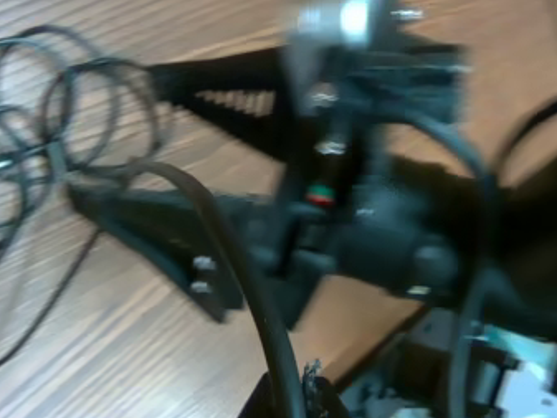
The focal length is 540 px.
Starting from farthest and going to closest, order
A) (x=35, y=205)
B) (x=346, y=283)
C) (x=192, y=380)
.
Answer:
(x=346, y=283) > (x=192, y=380) > (x=35, y=205)

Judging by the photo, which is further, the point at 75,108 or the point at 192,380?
the point at 192,380

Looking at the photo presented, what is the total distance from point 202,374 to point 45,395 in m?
0.13

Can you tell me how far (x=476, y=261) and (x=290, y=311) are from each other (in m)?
0.07

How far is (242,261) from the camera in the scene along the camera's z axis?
3.69 inches

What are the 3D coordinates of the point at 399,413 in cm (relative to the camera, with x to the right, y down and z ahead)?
(13.2, 22.5, 58.2)

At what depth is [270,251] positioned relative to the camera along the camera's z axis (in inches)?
7.22

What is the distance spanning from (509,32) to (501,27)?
0.78 inches

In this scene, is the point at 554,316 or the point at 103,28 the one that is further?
the point at 103,28

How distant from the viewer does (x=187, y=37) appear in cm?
48.5

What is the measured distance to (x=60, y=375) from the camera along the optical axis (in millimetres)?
423

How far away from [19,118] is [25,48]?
53 mm

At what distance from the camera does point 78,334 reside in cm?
43.1

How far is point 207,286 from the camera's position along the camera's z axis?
0.21 metres

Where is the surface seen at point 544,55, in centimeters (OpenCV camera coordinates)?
(41.2, -23.8, 81.2)

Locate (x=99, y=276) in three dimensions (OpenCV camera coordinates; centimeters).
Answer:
(-14.4, 5.5, 44.1)

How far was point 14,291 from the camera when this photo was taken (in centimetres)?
40.6

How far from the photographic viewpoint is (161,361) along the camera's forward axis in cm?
46.8

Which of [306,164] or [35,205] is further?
[35,205]

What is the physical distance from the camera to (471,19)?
2.340 ft

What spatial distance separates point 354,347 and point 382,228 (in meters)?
0.42

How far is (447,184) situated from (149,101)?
323 mm

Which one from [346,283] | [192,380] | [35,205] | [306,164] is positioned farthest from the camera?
[346,283]
